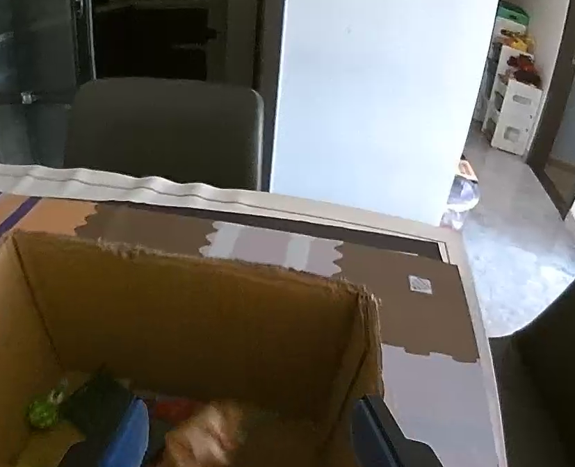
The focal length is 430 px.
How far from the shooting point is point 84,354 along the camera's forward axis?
0.297 meters

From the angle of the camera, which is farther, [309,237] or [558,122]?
[558,122]

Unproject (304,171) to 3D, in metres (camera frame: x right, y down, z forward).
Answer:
(0.056, -0.203, 1.408)

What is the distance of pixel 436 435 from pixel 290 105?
1130 mm

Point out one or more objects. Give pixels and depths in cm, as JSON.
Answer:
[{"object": "blurred tan packet", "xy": [204, 451], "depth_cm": 23.4}]

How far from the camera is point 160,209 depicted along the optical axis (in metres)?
0.553

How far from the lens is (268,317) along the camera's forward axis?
0.818 feet

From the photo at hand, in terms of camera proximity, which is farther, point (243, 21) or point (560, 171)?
point (560, 171)

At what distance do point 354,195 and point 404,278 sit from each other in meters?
0.964

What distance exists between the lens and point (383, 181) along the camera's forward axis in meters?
1.379

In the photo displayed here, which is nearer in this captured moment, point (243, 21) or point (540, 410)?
point (540, 410)

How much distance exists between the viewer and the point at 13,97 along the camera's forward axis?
1.540 metres

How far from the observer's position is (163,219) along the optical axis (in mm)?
533

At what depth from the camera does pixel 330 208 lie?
59.9 cm

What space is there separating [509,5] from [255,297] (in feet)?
13.932

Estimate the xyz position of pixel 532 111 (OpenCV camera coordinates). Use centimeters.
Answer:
(192.9, -100.7, 289.6)

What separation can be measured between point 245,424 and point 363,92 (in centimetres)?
112.5

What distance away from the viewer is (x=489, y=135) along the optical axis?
3.288 meters
